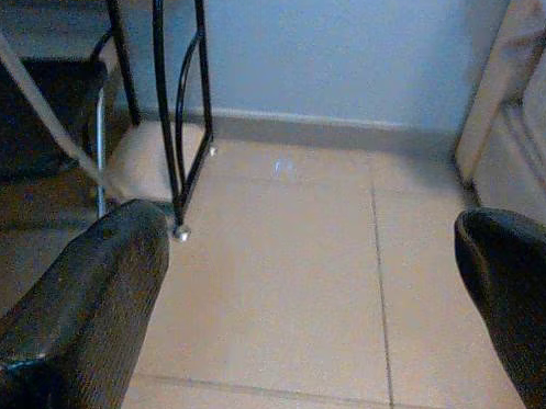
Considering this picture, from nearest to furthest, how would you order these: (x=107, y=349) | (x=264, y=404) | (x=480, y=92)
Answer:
(x=107, y=349) → (x=264, y=404) → (x=480, y=92)

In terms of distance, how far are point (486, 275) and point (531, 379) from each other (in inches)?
0.78

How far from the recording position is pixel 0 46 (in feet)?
1.47

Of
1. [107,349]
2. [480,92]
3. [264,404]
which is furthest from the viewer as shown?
[480,92]

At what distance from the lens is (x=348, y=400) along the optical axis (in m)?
0.75

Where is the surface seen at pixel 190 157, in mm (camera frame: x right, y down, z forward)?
(-206, -119, 1116)

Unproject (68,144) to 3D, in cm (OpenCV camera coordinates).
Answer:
(-27.7, -8.2, 60.2)

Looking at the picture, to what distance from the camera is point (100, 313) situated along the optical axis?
2.65 inches

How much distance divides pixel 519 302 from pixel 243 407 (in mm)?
744

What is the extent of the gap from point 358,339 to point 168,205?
49.6 centimetres

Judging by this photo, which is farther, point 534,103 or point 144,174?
point 144,174

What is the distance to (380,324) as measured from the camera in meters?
0.85

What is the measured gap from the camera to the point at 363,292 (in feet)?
2.96

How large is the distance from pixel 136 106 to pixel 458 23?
807 mm

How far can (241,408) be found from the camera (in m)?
0.74

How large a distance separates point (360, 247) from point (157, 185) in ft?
1.56

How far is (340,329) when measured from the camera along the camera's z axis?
0.84m

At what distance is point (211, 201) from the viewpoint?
3.633ft

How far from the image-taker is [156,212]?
10.0cm

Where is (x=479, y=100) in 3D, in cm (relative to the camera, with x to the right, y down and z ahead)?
(48.6, -24.6, 102.5)

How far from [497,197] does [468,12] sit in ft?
1.36

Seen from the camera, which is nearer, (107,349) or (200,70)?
(107,349)

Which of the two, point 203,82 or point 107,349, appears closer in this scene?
point 107,349
